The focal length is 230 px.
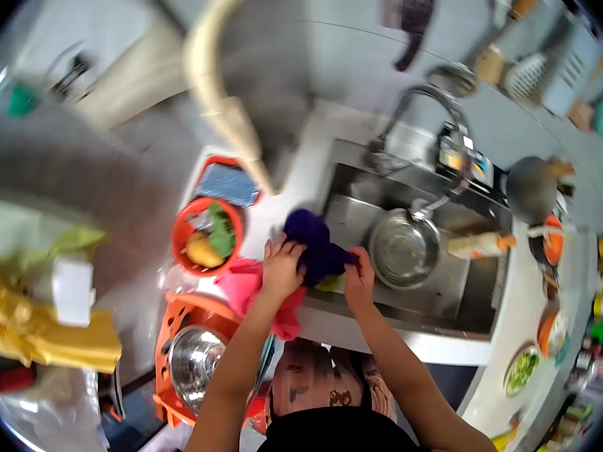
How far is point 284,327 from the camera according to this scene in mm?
494

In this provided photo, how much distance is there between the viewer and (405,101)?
34.1cm

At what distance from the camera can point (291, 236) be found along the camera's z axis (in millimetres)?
522

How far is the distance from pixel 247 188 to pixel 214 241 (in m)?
0.15

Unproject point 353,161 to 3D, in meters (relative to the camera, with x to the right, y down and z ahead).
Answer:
(0.141, -0.174, 0.600)

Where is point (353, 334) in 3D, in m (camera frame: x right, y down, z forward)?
(0.133, 0.275, 0.534)

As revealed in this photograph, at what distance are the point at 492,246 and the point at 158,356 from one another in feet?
3.44

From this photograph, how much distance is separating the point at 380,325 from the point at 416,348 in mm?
270

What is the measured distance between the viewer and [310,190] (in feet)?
1.98

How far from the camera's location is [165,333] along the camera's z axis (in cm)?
53.8

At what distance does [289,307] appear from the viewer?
50.8 centimetres

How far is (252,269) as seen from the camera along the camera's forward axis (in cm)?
52.2

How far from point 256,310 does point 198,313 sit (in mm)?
392

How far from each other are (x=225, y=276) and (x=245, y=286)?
5.4cm

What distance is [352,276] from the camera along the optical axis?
39.0 centimetres

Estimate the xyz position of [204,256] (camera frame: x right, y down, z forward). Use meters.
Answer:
(-0.226, 0.071, 0.504)

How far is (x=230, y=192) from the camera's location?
52.3 cm
